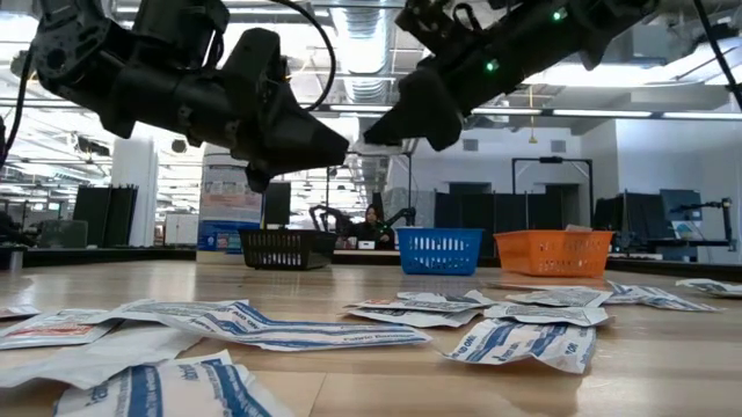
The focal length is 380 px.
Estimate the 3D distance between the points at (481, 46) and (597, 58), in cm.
8.7
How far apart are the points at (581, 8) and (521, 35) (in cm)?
4.4
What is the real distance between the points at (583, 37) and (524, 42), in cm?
4.4
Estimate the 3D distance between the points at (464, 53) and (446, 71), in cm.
1.9
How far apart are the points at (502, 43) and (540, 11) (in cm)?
3.4
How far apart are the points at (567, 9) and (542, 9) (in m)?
0.018
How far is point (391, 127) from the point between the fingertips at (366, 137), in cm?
3.4
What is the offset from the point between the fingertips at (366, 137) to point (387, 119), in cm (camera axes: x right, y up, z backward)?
2.0, 1.2, 2.7
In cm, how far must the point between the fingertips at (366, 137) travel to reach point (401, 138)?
4.1
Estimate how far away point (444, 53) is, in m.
0.314
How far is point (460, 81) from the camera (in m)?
0.320
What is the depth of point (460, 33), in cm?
31.1
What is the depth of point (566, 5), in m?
0.283
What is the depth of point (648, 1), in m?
0.301
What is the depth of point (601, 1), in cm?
30.4
